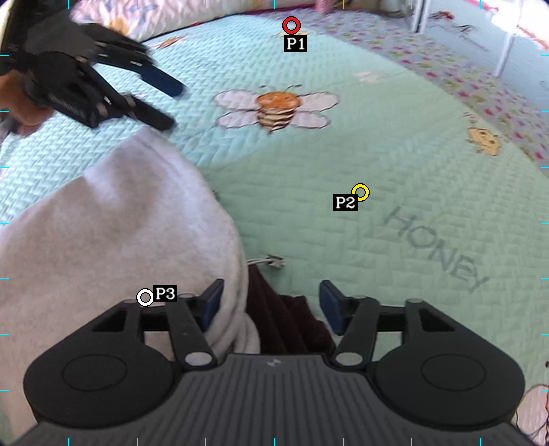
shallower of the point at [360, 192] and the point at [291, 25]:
the point at [360, 192]
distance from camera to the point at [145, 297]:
13.2 cm
